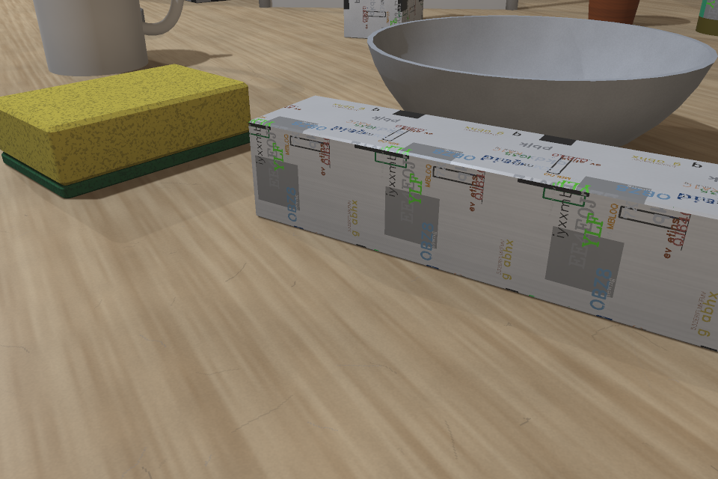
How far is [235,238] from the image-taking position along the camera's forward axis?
0.254 metres

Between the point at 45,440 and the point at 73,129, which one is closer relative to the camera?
the point at 45,440

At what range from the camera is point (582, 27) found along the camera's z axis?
39.5cm

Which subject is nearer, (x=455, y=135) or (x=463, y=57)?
(x=455, y=135)

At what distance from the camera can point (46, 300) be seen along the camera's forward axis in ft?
0.702

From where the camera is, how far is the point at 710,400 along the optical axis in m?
0.171

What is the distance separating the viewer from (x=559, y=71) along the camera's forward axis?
15.72 inches

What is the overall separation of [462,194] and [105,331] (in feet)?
0.401

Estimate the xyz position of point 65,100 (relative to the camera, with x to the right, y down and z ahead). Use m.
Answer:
(-0.142, -0.067, 0.310)

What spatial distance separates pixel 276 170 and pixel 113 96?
0.381 feet

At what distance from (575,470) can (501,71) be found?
0.306 metres

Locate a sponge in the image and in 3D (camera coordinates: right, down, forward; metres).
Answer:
(121,126), at (-0.110, -0.052, 0.295)

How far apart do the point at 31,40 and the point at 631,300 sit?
0.631m

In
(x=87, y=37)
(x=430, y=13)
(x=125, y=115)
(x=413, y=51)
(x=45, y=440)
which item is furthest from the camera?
(x=430, y=13)

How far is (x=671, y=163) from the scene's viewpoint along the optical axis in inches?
8.23

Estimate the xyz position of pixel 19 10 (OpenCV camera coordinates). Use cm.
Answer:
(-43.1, -29.0, 81.0)

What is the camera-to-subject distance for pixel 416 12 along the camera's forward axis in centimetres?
66.9

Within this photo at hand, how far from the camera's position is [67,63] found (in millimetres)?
492
